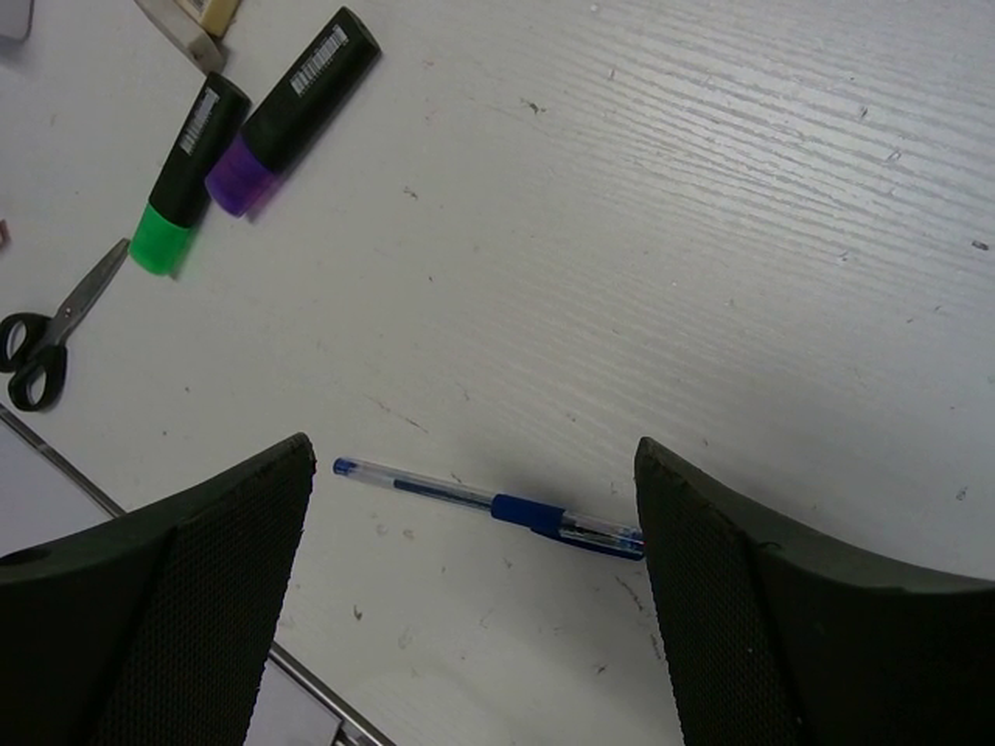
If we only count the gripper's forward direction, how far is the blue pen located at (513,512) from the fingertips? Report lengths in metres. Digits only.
0.034
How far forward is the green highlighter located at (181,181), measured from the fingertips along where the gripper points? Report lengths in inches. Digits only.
7.2
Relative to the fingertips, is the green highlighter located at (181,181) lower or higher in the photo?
higher
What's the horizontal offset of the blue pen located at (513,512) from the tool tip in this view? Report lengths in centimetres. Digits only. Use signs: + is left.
-1.2
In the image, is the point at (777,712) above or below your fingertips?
below
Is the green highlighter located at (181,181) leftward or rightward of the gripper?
left
